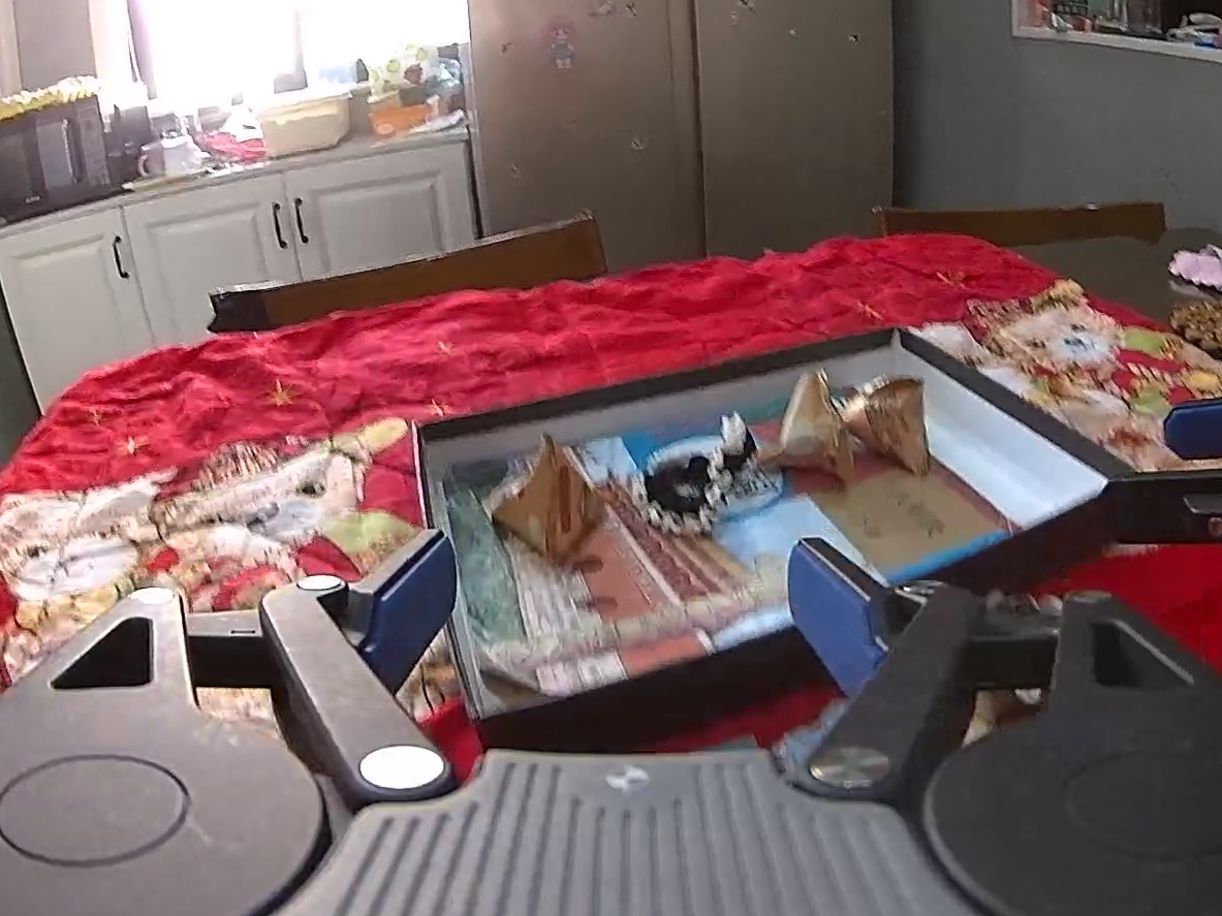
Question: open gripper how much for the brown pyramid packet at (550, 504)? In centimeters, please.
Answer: approx. 4.3 cm

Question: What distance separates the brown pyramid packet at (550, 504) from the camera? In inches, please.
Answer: approx. 13.6 in

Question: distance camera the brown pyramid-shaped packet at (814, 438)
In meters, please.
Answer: approx. 0.393 m

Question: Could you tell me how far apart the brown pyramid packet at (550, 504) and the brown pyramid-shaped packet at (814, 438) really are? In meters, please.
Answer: approx. 0.143 m

